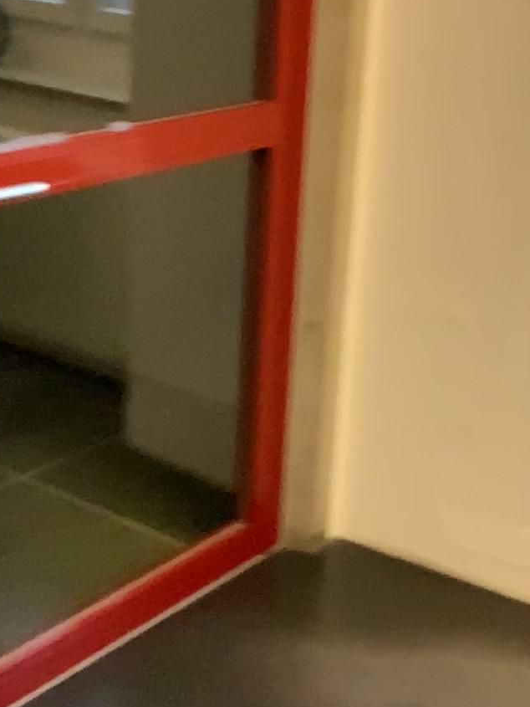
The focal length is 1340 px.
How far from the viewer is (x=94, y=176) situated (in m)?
2.37

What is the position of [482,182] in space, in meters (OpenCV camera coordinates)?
(0.46, -0.36, 2.87)

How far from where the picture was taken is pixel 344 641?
9.57ft

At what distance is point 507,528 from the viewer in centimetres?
306

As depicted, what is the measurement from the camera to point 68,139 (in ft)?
8.07

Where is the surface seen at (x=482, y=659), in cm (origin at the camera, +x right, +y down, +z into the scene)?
(46, 65, 287)

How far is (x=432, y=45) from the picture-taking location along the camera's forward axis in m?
2.84

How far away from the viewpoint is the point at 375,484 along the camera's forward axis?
3219 millimetres

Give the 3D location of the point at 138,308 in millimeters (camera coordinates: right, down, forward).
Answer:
(-348, -123, 3677)

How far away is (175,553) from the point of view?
3144 mm

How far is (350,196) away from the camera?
3.01m

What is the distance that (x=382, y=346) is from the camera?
3.12m
